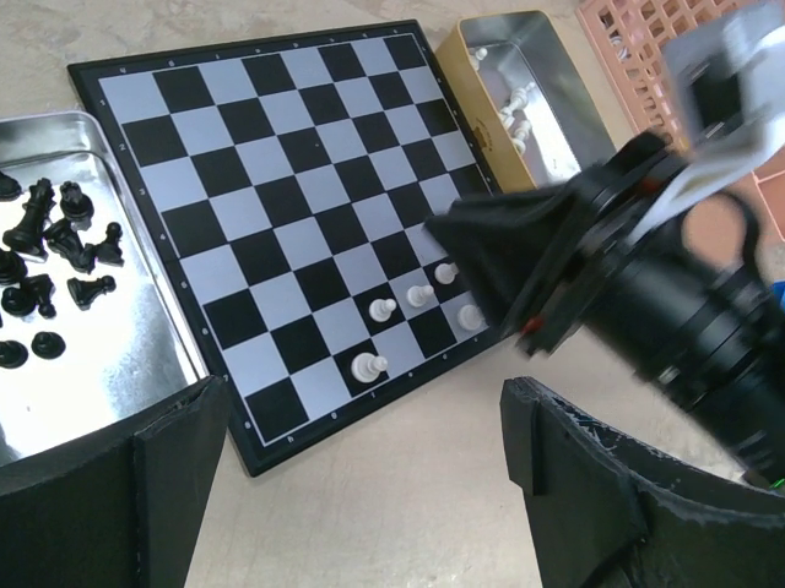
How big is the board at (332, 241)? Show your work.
Real size ~ 28.0 cm
Opposite edges: (243, 41), (401, 395)
Size in the image = sqrt((401 - 243)**2 + (395 - 41)**2) = 388 px
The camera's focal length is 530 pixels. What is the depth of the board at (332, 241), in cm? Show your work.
Distance from the camera = focal length * real size / size in the image = 530 * 28.0 / 388 = 38.2 cm
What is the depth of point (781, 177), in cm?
54.0
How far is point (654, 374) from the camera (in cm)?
21.4
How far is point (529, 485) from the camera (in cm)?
12.7
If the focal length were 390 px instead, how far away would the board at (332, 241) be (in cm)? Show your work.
Distance from the camera = focal length * real size / size in the image = 390 * 28.0 / 388 = 28.1 cm
